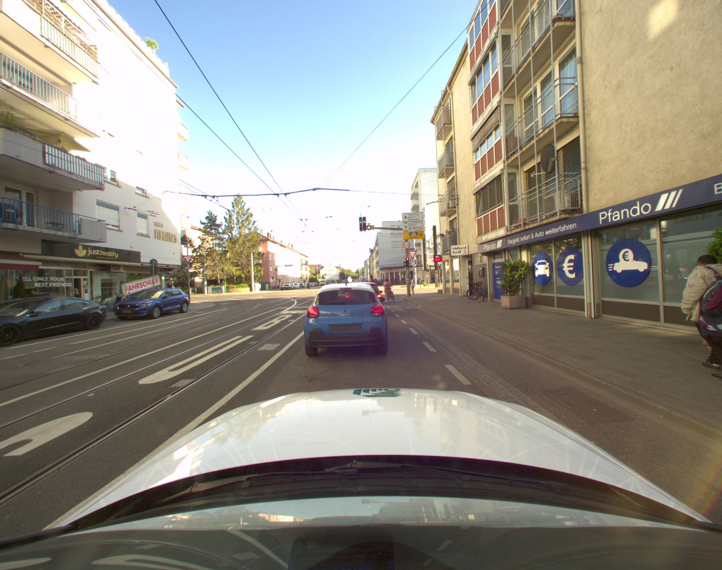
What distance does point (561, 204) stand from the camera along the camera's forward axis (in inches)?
330

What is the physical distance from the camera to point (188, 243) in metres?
61.1

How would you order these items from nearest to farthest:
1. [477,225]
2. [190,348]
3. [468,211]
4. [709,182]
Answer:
[709,182] < [190,348] < [477,225] < [468,211]

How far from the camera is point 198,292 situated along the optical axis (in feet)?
218

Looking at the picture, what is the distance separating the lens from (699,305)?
11.6ft

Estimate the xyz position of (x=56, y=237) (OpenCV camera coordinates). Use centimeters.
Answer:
(-1395, -218, 1397)

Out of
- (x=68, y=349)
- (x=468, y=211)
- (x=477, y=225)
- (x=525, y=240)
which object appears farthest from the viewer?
(x=468, y=211)

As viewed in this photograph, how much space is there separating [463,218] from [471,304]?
6544 millimetres

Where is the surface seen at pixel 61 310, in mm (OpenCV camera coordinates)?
(-11054, 914, 11301)

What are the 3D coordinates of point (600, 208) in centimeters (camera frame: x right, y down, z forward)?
(598, -188, 694)

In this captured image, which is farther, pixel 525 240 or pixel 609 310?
pixel 525 240

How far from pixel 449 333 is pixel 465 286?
1142 centimetres

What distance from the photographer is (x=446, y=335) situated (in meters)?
7.61

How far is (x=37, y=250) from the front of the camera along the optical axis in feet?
46.4

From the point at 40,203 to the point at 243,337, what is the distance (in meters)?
15.7

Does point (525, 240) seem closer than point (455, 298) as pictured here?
Yes

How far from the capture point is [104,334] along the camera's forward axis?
10924 mm

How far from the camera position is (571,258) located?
8.81 m

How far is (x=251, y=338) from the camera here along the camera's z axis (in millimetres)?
8190

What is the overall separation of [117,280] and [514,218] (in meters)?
24.4

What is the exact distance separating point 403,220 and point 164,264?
61.6 ft

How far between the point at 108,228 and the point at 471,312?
68.7 feet

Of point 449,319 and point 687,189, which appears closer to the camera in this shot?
point 687,189
